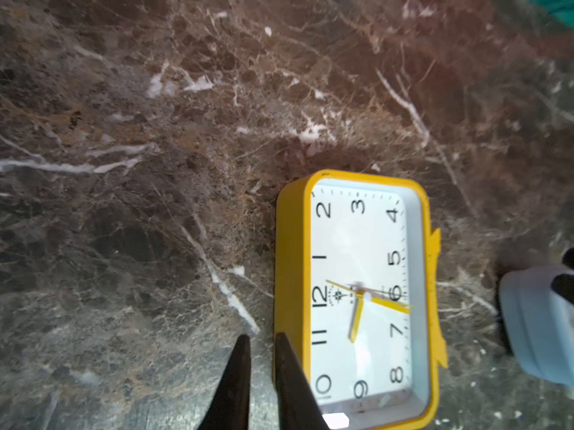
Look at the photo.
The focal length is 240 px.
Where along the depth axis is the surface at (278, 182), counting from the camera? 179 mm
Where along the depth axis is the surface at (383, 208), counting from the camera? 179 mm
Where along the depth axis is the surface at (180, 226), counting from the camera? 149 mm
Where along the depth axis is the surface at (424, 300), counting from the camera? 175 mm
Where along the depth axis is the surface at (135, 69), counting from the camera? 144 mm
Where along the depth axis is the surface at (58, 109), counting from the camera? 125 mm
